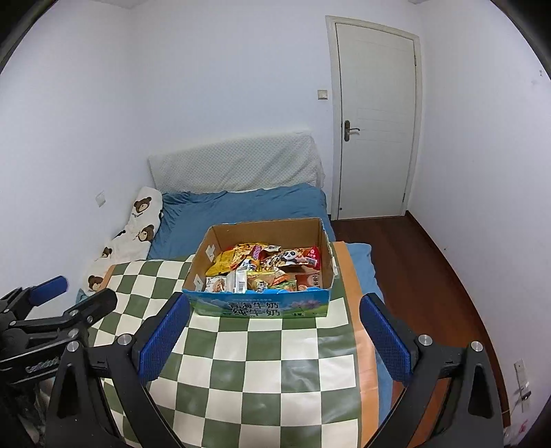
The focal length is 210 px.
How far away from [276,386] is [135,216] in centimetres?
149.6

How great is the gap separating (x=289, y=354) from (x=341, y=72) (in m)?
1.807

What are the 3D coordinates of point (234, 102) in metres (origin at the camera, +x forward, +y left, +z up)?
(1.419, 0.305, 1.035)

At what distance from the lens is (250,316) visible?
46.8 cm

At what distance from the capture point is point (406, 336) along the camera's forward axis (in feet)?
0.230

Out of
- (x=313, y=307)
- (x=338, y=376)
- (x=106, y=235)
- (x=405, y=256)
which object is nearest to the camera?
(x=338, y=376)

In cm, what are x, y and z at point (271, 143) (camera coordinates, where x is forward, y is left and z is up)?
(159.0, 1.9, 72.0)

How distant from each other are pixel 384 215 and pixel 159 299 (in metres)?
2.200

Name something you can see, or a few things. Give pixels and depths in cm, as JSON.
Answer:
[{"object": "snacks", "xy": [264, 265], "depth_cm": 57.6}, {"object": "cardboard box", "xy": [261, 306], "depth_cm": 43.3}]

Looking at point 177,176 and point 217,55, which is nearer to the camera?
point 217,55

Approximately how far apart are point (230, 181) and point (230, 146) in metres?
0.303

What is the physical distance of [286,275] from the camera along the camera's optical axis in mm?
523

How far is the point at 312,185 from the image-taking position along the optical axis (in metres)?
1.749

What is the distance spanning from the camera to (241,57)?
1.186m

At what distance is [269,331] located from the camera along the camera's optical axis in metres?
0.436

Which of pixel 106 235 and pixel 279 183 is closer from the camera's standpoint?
pixel 106 235

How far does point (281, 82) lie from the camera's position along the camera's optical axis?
1.330 metres

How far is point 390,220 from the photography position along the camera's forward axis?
2.039 m
